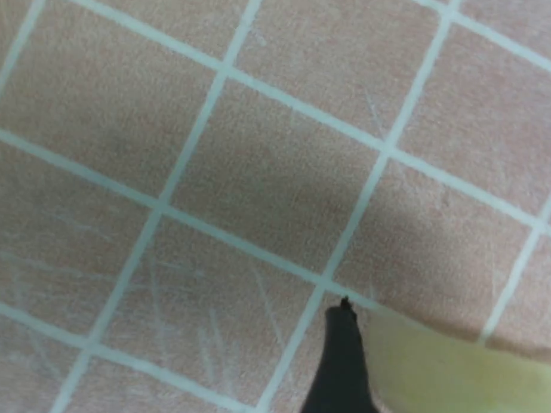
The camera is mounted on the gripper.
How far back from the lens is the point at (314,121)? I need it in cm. about 15.3 centimetres
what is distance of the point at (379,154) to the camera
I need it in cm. about 15.7 centimetres
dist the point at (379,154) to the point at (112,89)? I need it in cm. about 7.7 centimetres
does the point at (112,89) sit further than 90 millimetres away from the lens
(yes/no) yes
